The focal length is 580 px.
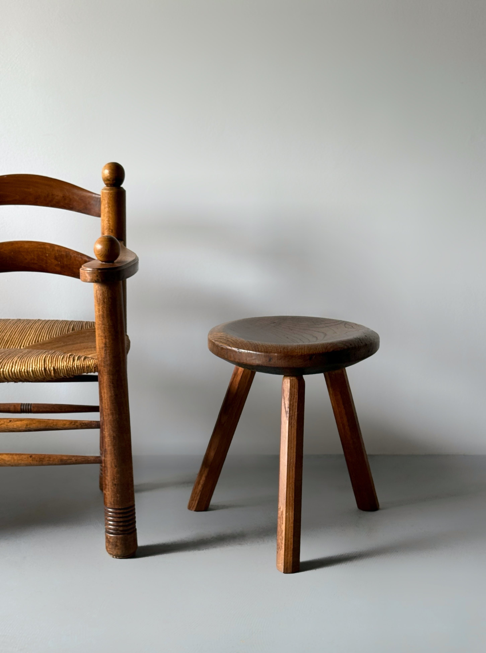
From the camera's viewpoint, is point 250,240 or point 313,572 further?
point 250,240

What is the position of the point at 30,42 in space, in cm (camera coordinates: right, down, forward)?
(-53, -70, 143)

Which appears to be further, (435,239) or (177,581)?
(435,239)

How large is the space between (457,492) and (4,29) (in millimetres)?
1591

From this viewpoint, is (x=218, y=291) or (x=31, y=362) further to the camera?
(x=218, y=291)

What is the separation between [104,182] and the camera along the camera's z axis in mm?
1302

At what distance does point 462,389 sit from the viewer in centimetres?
163

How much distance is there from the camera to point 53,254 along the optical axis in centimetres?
136

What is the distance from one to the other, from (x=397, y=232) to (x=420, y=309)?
22 cm

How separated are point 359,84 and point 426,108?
0.19 metres

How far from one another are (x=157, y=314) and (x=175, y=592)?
750 mm

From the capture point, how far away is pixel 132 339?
1578mm

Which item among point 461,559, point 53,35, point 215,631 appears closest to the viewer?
point 215,631

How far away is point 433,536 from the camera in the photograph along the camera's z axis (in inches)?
47.8

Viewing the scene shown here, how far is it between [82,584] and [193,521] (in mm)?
299

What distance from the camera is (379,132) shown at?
150cm

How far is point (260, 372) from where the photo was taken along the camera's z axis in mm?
1143

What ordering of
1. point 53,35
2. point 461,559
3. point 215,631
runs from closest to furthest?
point 215,631 → point 461,559 → point 53,35

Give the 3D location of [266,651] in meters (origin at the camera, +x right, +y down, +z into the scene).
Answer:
(0.04, 0.50, 0.89)

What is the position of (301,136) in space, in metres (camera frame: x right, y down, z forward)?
(0.15, -0.49, 1.50)

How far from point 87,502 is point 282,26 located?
1.25 m

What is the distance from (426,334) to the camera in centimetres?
161

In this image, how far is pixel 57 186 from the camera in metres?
1.36
